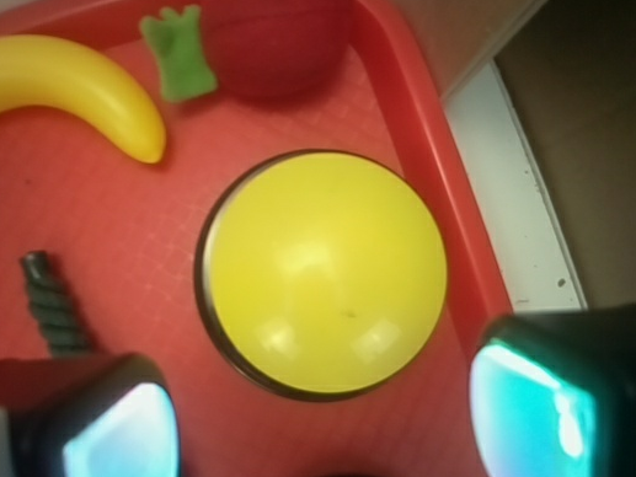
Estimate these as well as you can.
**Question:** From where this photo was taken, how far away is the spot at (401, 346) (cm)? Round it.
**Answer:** I'd estimate 11 cm.

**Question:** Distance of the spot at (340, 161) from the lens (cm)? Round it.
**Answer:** I'd estimate 12 cm.

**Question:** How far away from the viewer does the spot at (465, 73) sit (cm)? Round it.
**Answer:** Close to 13 cm.

